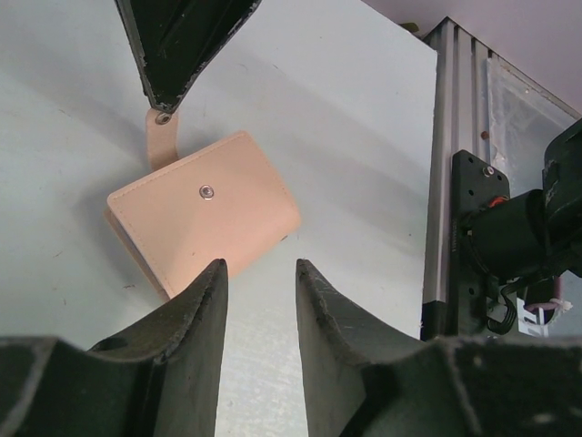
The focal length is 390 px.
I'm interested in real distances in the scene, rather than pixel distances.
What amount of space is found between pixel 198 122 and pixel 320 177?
4.03 inches

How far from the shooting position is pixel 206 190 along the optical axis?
229 millimetres

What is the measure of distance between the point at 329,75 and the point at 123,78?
0.185 m

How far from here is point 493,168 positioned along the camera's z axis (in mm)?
411

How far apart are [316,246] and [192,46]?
15.9 cm

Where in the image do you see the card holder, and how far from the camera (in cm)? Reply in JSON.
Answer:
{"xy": [205, 218], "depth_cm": 22.3}

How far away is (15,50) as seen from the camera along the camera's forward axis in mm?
229

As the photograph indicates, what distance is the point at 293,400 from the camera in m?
0.236

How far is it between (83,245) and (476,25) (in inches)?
21.00

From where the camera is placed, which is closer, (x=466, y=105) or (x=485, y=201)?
(x=485, y=201)

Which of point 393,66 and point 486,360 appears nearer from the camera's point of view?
point 486,360

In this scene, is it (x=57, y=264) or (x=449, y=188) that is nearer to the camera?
(x=57, y=264)

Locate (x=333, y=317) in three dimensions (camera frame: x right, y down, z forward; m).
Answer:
(0.009, 0.022, 0.089)

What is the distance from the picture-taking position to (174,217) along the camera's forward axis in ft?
0.700

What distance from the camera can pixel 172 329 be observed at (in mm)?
80

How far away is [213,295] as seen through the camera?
103 millimetres

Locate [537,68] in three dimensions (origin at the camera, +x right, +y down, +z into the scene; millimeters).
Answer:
(333, -202, 548)

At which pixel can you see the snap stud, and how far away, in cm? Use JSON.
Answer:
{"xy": [206, 192], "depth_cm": 22.8}

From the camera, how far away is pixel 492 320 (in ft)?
1.069
